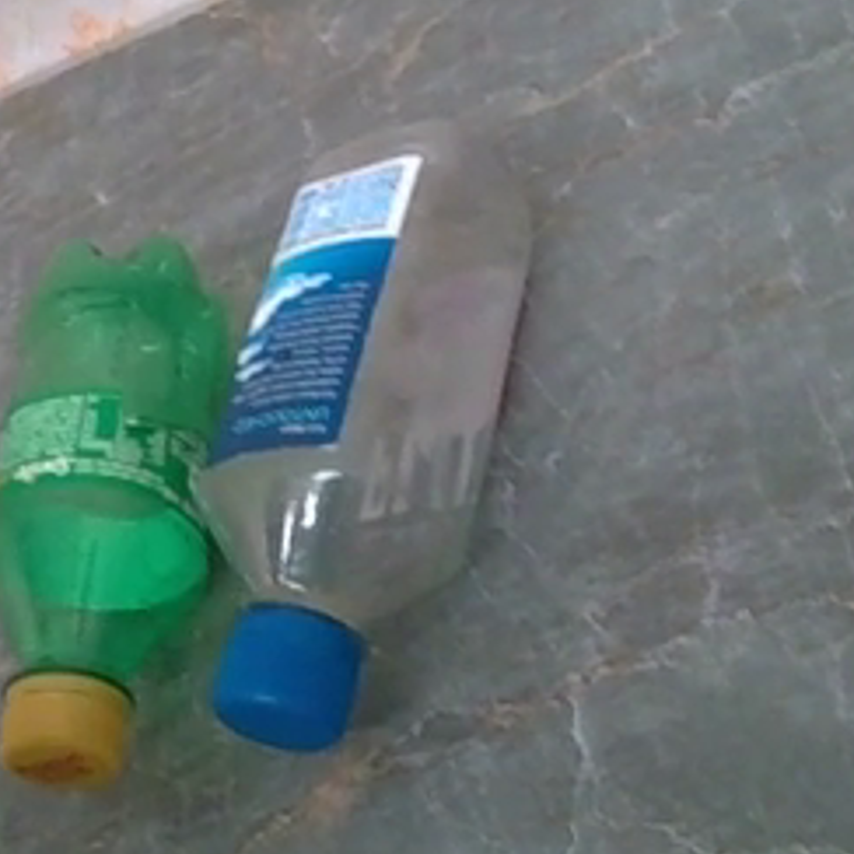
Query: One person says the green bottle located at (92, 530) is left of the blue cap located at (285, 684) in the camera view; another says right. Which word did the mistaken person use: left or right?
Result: Right
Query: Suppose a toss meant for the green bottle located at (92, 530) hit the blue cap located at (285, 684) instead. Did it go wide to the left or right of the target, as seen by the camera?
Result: Right
